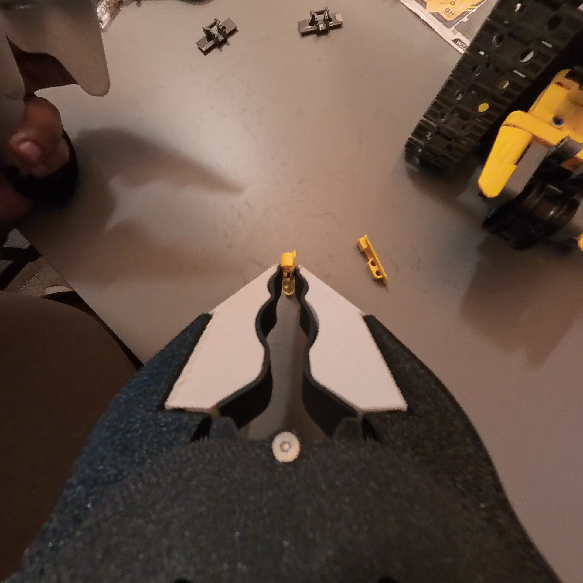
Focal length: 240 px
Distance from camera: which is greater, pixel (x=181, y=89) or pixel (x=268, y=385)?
It would be pixel (x=181, y=89).
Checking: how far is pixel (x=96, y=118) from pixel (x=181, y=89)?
7.7 cm
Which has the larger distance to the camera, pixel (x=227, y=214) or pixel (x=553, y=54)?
Probably pixel (x=227, y=214).
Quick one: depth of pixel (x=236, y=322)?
Maybe 9.2 cm.
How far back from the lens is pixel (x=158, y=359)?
About 7.7 cm.
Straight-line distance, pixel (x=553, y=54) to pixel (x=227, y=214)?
Close to 20.0 cm.
